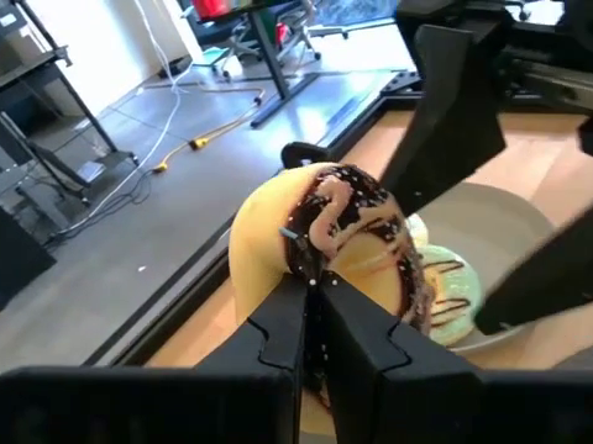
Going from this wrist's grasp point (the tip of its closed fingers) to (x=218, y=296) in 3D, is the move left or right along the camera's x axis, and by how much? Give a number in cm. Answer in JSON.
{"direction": "left", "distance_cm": 9.0}

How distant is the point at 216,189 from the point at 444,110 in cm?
242.7

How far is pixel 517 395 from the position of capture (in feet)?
0.118

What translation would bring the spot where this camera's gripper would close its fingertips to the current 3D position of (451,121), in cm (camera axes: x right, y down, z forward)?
(5.5, -5.8, 4.6)

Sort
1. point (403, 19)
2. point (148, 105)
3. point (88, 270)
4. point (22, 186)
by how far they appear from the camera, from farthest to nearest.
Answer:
point (148, 105), point (22, 186), point (88, 270), point (403, 19)

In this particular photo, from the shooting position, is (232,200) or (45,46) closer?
(232,200)

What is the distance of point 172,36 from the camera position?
5017 mm

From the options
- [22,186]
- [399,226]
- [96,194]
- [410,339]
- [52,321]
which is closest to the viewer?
[410,339]

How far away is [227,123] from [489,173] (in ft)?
10.144

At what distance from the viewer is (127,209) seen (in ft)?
8.972

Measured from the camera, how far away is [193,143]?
3229mm

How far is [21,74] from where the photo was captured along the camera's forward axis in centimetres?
242.3

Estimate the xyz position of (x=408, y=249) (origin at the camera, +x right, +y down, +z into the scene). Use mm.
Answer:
(34, 8, 123)

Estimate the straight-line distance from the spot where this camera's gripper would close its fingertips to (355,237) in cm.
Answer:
2.1

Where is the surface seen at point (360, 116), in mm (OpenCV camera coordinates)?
(93, -157, 602)

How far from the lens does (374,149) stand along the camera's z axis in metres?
0.551

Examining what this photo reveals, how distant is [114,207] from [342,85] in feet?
6.376

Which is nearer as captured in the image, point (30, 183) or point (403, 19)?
point (403, 19)

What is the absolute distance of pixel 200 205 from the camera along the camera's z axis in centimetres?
241.8

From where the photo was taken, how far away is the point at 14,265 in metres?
2.260

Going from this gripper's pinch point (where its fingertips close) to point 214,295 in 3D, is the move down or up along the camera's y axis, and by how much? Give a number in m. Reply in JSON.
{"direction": "down", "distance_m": 0.061}

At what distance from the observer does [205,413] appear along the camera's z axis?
0.112 feet

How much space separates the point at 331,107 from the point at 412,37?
2.798 meters

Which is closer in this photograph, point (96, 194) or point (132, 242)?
point (132, 242)

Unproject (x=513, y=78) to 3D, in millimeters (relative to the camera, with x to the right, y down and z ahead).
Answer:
(83, -55, 158)

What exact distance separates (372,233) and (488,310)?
0.040 m

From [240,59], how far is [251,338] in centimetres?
509.0
